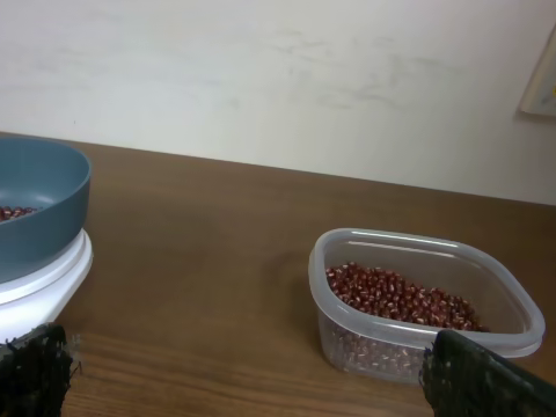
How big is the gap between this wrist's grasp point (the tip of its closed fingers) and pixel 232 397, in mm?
198

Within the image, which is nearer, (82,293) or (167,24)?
(82,293)

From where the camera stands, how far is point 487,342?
244 millimetres

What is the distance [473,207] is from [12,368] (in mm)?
629

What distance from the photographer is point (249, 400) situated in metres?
0.265

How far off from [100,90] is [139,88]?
6.6cm

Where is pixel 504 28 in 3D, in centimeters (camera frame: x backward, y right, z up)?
(-51.8, 30.1, 24.0)

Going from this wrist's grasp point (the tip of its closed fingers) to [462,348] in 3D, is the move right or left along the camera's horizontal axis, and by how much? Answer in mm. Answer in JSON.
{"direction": "right", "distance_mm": 47}

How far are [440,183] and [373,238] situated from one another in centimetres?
34.9

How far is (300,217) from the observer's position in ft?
1.633

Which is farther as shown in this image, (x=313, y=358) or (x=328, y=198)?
(x=328, y=198)

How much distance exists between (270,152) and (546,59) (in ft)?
1.307

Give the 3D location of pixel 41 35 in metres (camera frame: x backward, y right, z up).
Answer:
(-0.539, -0.358, 0.262)

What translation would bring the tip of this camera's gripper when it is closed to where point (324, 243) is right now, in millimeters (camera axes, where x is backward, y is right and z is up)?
(-220, 45, 5)

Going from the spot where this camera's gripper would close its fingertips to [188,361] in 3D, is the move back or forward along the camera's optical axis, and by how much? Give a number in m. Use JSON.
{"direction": "forward", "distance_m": 0.189}

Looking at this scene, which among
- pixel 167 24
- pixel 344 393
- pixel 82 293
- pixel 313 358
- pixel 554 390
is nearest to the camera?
pixel 554 390

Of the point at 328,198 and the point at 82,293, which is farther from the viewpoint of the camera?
the point at 328,198

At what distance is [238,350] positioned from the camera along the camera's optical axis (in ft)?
0.984

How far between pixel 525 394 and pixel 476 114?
0.591 m

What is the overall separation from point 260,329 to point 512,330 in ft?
0.624

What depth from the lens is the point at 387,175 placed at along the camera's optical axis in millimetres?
627

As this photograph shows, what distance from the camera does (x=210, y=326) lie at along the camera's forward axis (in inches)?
12.48

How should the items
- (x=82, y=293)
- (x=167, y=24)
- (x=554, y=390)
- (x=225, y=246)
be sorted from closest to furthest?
(x=554, y=390), (x=82, y=293), (x=225, y=246), (x=167, y=24)

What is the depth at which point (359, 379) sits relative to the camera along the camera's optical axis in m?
0.294

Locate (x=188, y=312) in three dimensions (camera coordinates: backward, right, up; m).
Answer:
(-0.327, -0.080, -0.092)

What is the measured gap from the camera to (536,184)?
0.623m

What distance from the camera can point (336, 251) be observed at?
0.332 m
